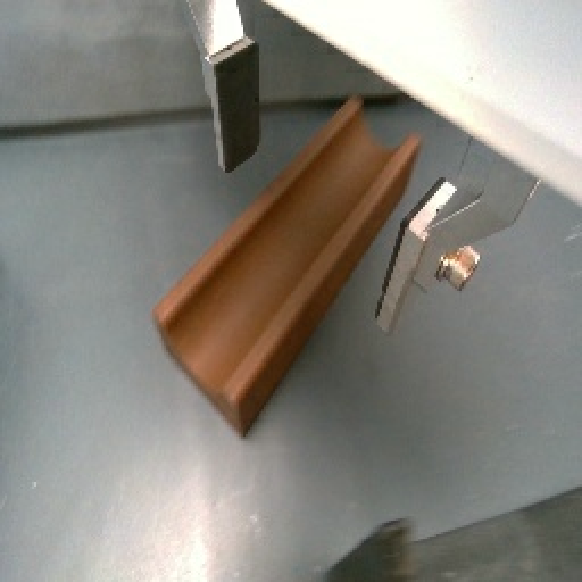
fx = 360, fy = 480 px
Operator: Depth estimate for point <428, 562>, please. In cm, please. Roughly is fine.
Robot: ~13 cm
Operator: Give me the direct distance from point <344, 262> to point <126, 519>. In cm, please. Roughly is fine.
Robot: ~12 cm
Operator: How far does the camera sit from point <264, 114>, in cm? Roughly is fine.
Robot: ~25 cm
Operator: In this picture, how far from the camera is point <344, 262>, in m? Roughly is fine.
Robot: ~0.17 m
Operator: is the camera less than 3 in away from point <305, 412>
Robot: no
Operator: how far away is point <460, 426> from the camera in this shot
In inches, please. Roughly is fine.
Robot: ~6 in
